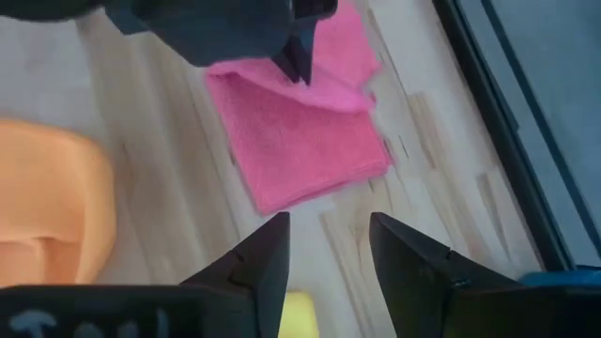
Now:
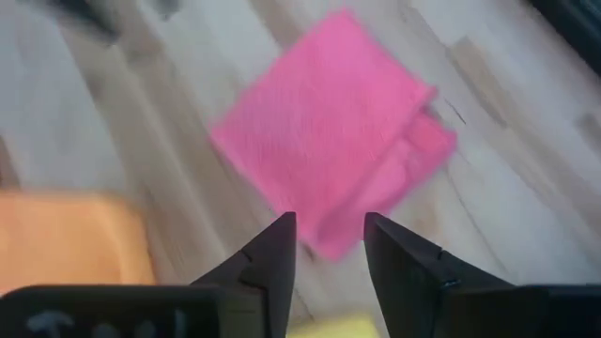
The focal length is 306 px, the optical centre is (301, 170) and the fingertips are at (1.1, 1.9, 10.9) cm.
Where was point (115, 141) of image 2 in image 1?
[97, 85]
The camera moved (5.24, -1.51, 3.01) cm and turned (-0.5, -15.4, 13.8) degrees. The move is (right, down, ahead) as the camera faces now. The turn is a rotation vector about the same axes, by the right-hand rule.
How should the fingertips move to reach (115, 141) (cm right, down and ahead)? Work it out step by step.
Match in image 1: (97, 85)
Lens distortion: small
With the camera's turn undone = (97, 85) rotated by (0.5, 15.4, -13.8) degrees = (187, 129)
Parallax in x = 187 - 115 = 72 px
Pixels from centre = 187 - 301 = -114 px
Depth = (focal length * move right - pixels from centre * move ahead) / parallax = (306 * 5.24 - (-114) * 3.01) / 72 = (1603.44 - (-343.14)) / 72 = 1946.58 / 72 = 27.0 cm
Right of the camera: about -16.7 cm
Down from the camera: about -2.6 cm
From the fingertips = (right, down, depth) - fingertips = (-16.7, -2.6, 27.0) - (1.1, 1.9, 10.9) = (-17.8, -4.5, 16.1) cm
Between the fingers? no
